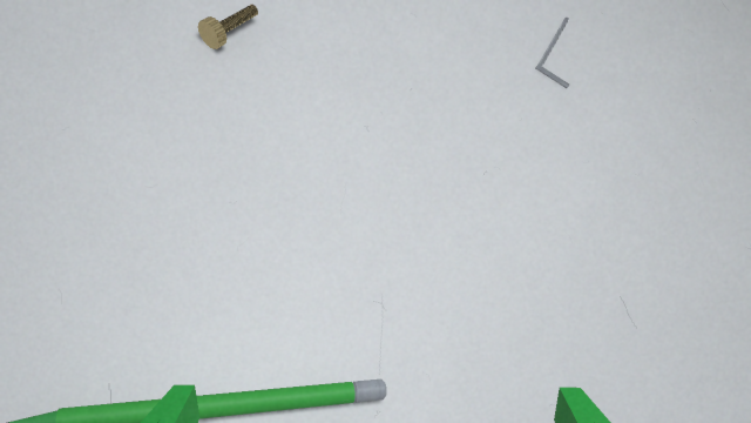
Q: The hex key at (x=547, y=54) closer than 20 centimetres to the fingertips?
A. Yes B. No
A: B
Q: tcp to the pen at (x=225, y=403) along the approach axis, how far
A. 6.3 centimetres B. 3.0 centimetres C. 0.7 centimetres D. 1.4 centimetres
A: A
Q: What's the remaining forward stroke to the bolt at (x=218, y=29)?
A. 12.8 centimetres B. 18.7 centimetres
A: B
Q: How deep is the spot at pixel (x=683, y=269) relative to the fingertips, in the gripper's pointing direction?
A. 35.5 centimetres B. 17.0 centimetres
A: B
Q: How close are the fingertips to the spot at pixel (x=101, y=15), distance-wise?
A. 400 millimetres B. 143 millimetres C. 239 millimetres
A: C
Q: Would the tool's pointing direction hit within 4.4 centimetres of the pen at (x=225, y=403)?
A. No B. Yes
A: A
